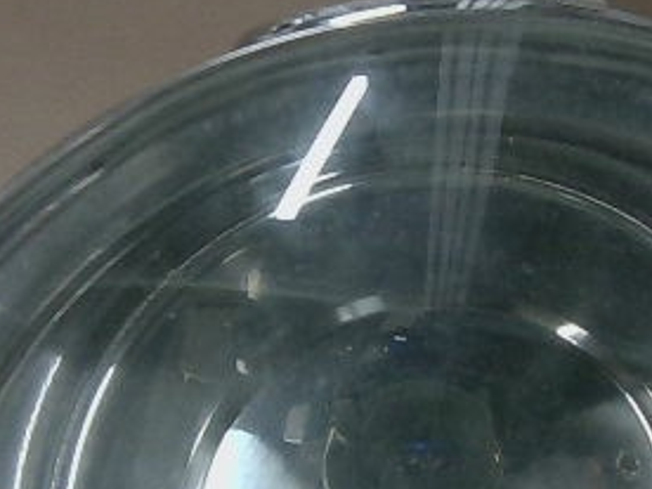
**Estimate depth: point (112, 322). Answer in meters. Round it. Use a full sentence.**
The distance between the camera and point (112, 322) comes out to 0.21 metres.

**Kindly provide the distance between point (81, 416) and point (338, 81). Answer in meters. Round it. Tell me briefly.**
Between point (81, 416) and point (338, 81), the distance is 0.08 metres.

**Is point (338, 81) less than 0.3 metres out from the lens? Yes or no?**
yes

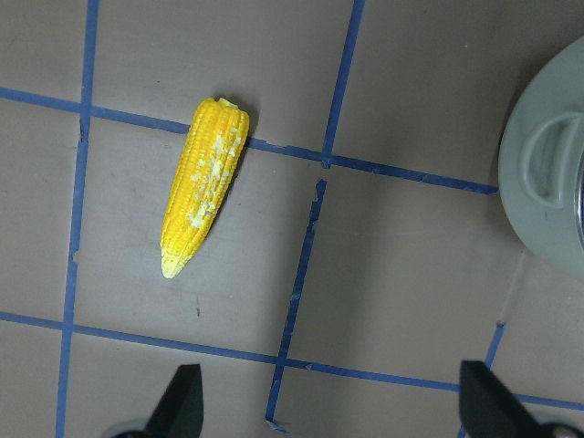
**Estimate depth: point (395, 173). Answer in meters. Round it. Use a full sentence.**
The distance between the camera and point (395, 173) comes out to 0.43 metres.

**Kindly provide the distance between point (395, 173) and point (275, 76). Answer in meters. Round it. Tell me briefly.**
Between point (395, 173) and point (275, 76), the distance is 0.15 metres.

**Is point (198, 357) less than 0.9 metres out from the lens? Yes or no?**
yes

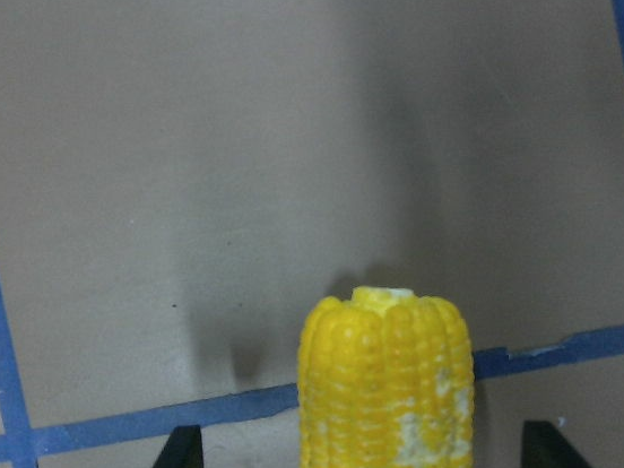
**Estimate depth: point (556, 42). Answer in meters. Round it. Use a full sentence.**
The distance between the camera and point (556, 42) comes out to 0.18 metres.

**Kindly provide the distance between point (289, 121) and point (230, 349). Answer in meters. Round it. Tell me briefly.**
Between point (289, 121) and point (230, 349), the distance is 0.08 metres.

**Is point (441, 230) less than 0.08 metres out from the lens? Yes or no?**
no

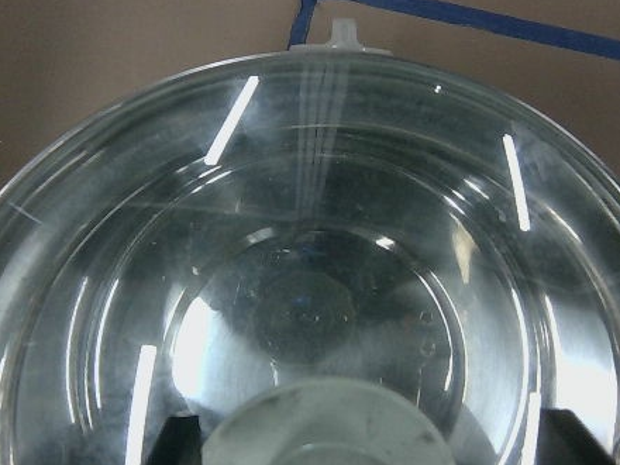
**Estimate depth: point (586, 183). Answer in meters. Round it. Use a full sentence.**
The distance between the camera and point (586, 183) comes out to 0.20 metres.

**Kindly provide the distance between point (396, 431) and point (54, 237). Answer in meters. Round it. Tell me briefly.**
Between point (396, 431) and point (54, 237), the distance is 0.12 metres.

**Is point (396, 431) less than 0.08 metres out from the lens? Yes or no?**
no

